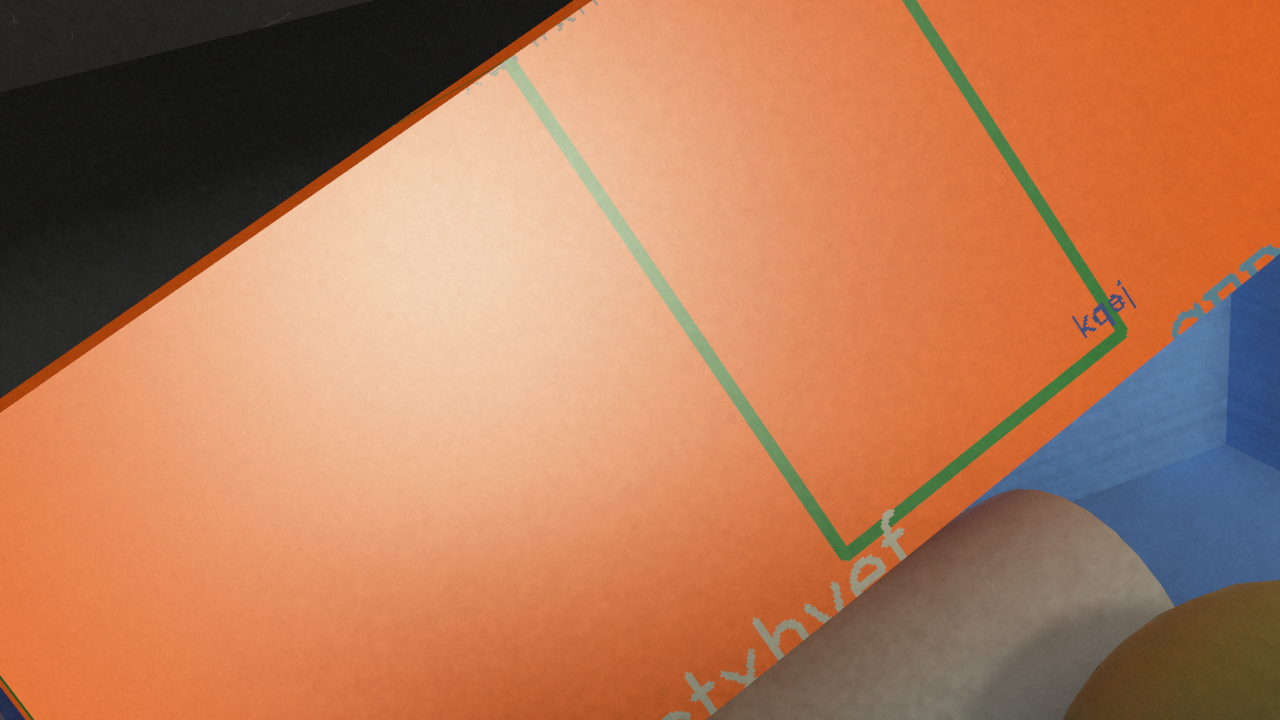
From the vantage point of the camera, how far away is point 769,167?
28.8cm

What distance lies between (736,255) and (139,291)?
378 millimetres

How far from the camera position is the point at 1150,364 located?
47.7cm

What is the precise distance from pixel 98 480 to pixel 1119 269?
135 millimetres

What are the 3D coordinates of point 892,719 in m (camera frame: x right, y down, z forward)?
(0.035, 0.049, 0.312)

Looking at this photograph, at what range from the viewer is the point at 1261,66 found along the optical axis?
0.310m

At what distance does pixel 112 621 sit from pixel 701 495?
0.240ft

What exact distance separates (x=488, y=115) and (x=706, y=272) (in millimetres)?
34

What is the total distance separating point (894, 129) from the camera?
0.963 ft

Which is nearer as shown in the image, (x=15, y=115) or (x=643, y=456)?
(x=643, y=456)

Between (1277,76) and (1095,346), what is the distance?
46mm

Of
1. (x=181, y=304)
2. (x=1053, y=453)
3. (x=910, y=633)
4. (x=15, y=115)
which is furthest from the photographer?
(x=15, y=115)

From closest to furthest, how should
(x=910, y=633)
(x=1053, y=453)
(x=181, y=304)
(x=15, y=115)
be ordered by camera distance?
1. (x=181, y=304)
2. (x=910, y=633)
3. (x=1053, y=453)
4. (x=15, y=115)

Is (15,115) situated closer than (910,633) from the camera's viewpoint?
No

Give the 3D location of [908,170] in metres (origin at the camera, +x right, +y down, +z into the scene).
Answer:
(0.035, -0.024, 0.294)

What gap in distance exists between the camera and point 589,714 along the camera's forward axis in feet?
0.919

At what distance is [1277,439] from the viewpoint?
482 mm

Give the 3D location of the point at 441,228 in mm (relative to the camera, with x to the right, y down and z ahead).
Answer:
(-24, -16, 275)

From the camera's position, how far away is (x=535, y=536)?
0.278 metres

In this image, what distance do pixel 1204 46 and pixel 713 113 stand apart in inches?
2.80

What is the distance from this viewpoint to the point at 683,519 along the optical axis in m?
0.284

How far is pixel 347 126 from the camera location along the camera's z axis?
75.2 centimetres
